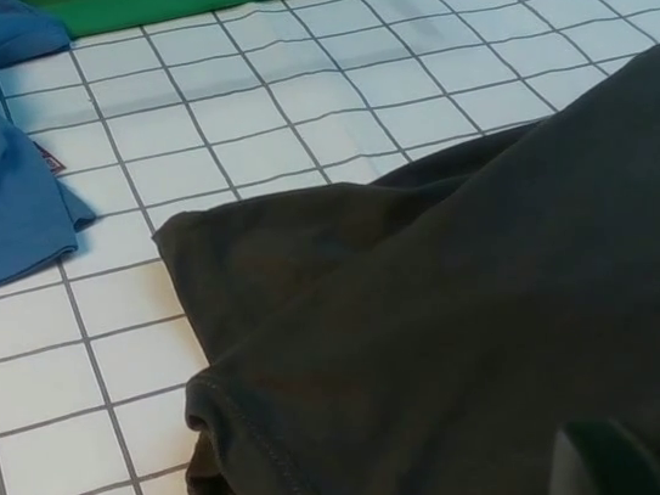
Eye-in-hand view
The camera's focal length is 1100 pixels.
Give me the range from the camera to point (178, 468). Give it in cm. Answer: 42 cm
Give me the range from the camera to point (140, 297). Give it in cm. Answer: 49 cm
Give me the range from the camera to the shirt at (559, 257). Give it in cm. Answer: 44 cm
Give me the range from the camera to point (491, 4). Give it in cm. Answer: 71 cm
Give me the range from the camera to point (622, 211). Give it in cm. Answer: 46 cm
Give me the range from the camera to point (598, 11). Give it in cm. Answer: 70 cm
